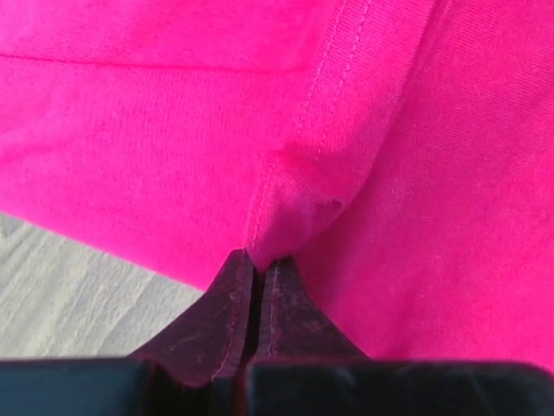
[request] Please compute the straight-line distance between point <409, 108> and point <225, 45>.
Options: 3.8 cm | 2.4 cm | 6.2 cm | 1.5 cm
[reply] 6.2 cm
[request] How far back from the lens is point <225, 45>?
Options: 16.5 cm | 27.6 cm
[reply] 16.5 cm
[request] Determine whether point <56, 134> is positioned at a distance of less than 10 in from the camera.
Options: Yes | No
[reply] Yes
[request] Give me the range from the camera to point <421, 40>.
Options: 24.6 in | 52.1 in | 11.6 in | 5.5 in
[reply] 5.5 in
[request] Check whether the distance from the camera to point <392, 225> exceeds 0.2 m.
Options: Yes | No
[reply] No
